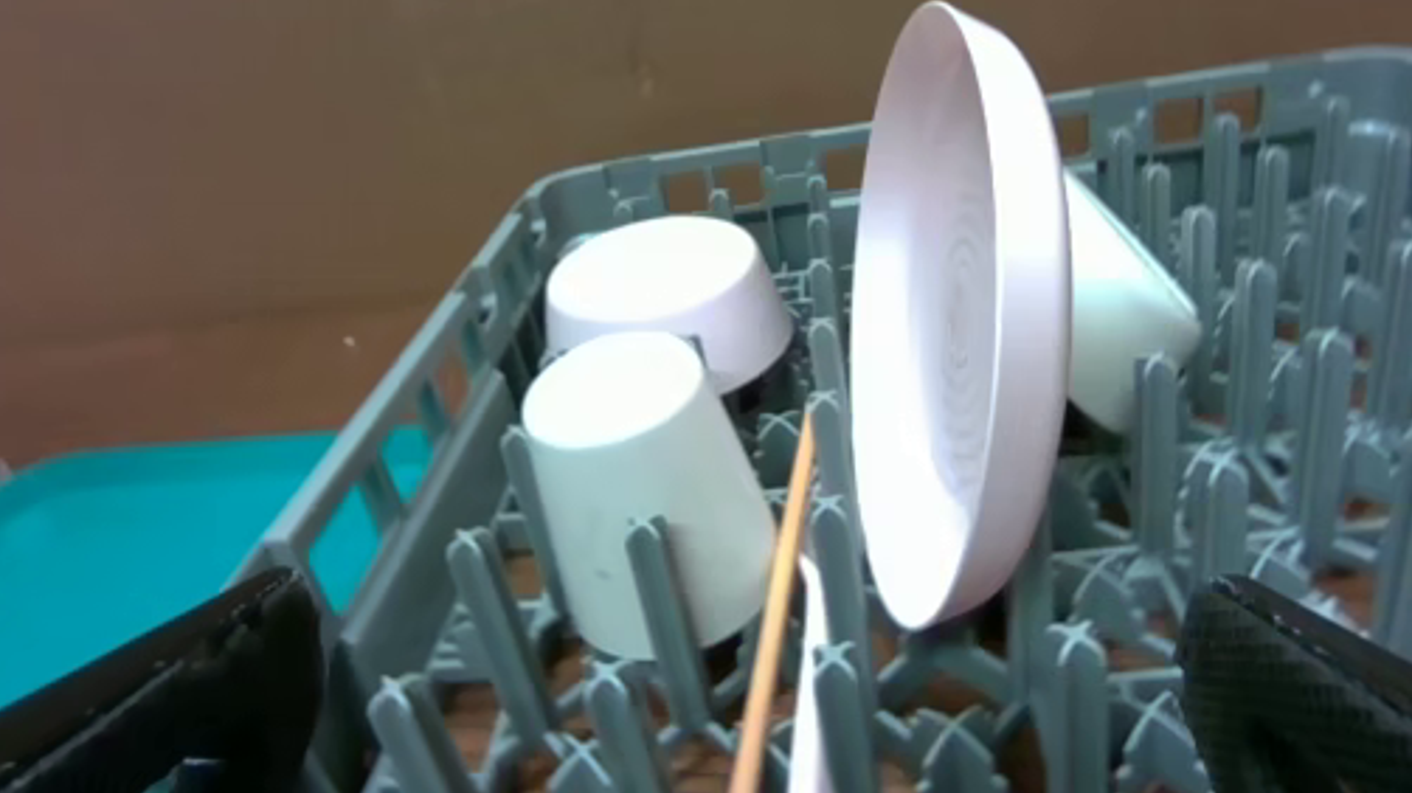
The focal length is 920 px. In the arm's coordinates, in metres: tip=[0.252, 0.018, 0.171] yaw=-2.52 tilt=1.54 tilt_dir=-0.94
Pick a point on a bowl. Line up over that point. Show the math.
Bowl: pixel (662, 296)
Where the gripper would land: below the image
Offset right in the image ~ -0.058 m
Offset up in the image ~ 0.279 m
Image right, in the arm's axes = (cos(yaw), sin(yaw)) = (cos(-2.52), sin(-2.52)) = (-0.813, -0.582)
Image up, in the arm's axes = (-sin(yaw), cos(yaw)) = (0.582, -0.813)
Move = offset right * image right + offset up * image up = -0.058 * (-0.813, -0.582) + 0.279 * (0.582, -0.813) = (0.210, -0.193) m
Goal = tip + move = (0.252, 0.018) + (0.210, -0.193) = (0.462, -0.175) m
Distance to move = sqrt(0.210**2 + (-0.193)**2) = 0.285 m
Lined up to begin with (within 0.02 m)? 0.285 >= 0.02, so no
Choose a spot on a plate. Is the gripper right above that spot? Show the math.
Plate: pixel (943, 319)
Where the gripper would land: below the image
Offset right in the image ~ 0.049 m
Offset up in the image ~ 0.206 m
Image right, in the arm's axes = (cos(yaw), sin(yaw)) = (cos(-2.52), sin(-2.52)) = (-0.813, -0.582)
Image up, in the arm's axes = (-sin(yaw), cos(yaw)) = (0.582, -0.813)
Move = offset right * image right + offset up * image up = 0.049 * (-0.813, -0.582) + 0.206 * (0.582, -0.813) = (0.080, -0.196) m
Goal = tip + move = (0.252, 0.018) + (0.080, -0.196) = (0.332, -0.178) m
Distance to move = sqrt(0.080**2 + (-0.196)**2) = 0.212 m
Lined up (within 0.02 m)? 0.212 >= 0.02, so no
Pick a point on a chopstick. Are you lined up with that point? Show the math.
Chopstick: pixel (774, 600)
Where the gripper would land: below the image
Offset right in the image ~ -0.020 m
Offset up in the image ~ 0.146 m
Image right, in the arm's axes = (cos(yaw), sin(yaw)) = (cos(-2.52), sin(-2.52)) = (-0.813, -0.582)
Image up, in the arm's axes = (-sin(yaw), cos(yaw)) = (0.582, -0.813)
Move = offset right * image right + offset up * image up = -0.020 * (-0.813, -0.582) + 0.146 * (0.582, -0.813) = (0.101, -0.107) m
Goal = tip + move = (0.252, 0.018) + (0.101, -0.107) = (0.353, -0.089) m
Distance to move = sqrt(0.101**2 + (-0.107)**2) = 0.147 m
Lined up (within 0.02 m)? 0.147 >= 0.02, so no
